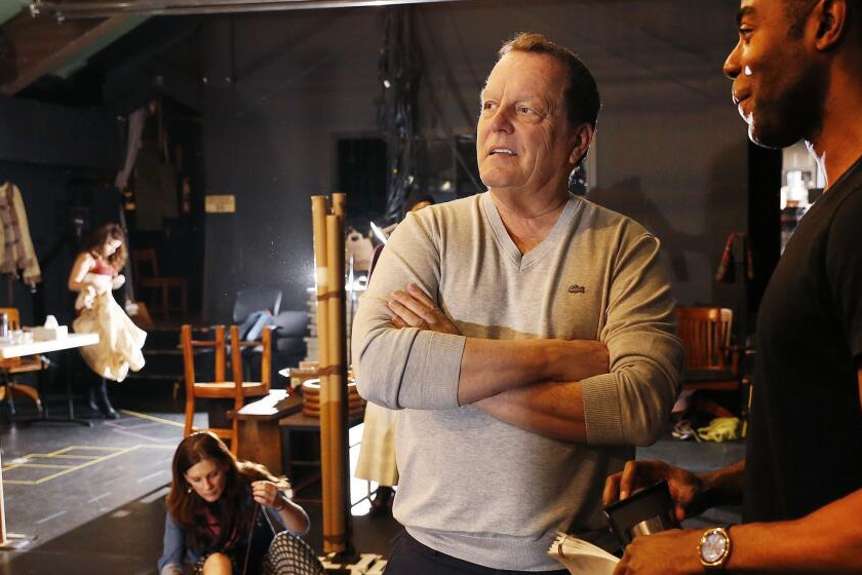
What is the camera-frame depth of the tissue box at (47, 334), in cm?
611.3
